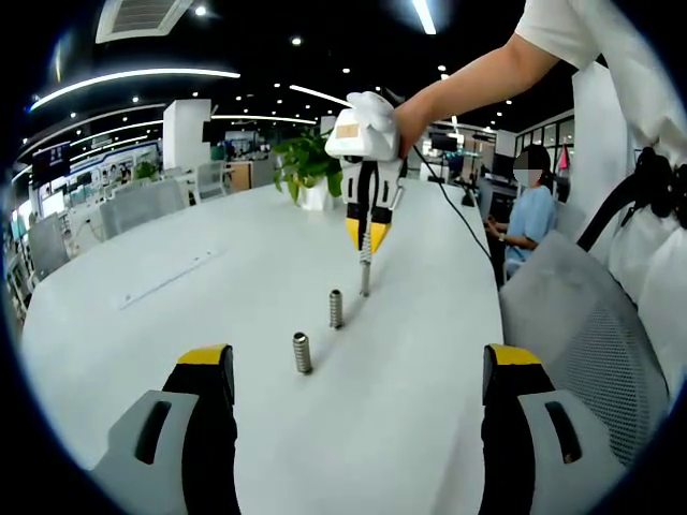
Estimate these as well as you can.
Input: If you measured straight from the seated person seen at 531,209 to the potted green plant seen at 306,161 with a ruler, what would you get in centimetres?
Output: approx 104 cm
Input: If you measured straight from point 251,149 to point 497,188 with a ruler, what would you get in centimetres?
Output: approx 613 cm
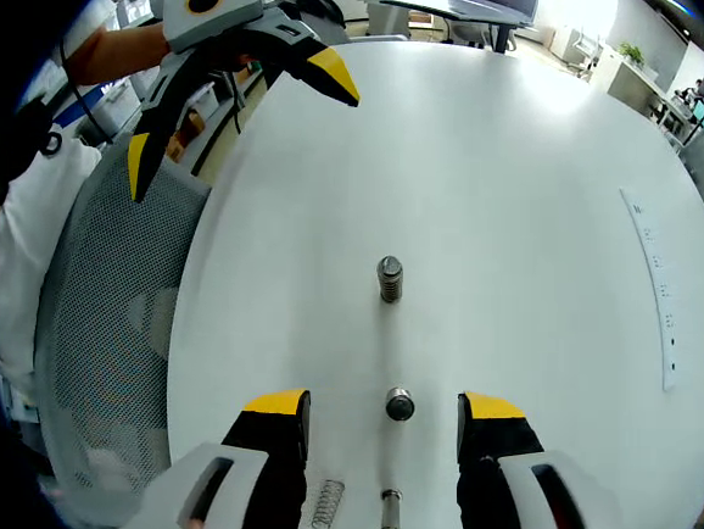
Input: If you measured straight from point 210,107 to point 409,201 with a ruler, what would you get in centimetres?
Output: approx 193 cm
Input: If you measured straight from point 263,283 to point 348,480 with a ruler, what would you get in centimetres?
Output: approx 18 cm
